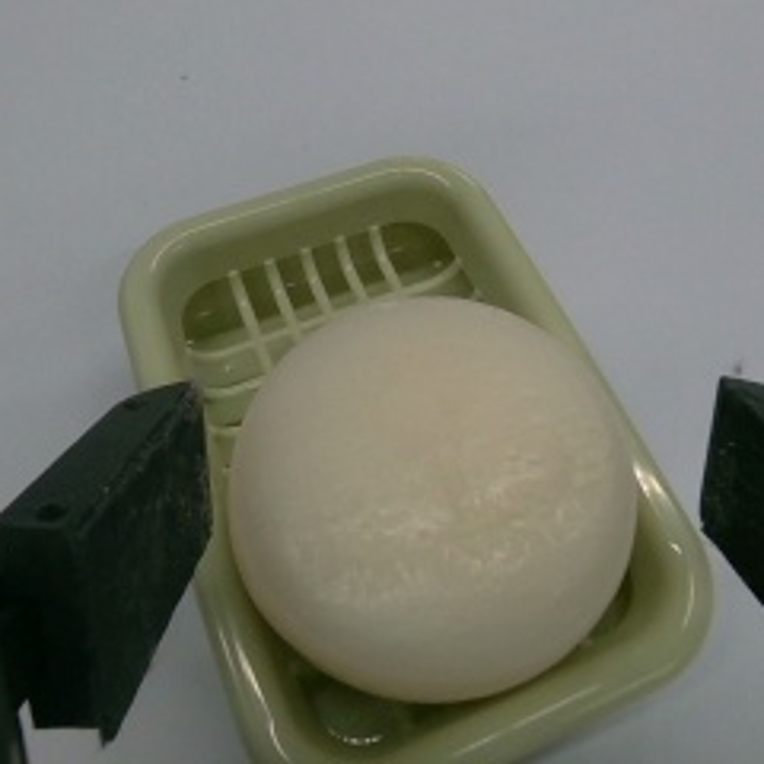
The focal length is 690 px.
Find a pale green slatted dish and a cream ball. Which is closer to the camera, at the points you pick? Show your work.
Pale green slatted dish: at (393, 230), depth ≈ 16.8 cm
Cream ball: at (434, 501), depth ≈ 10.3 cm
Compare the depths: 10.3 < 16.8
Closer: cream ball
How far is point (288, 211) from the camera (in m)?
0.156
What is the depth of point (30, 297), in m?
0.182
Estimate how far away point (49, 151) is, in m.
0.205
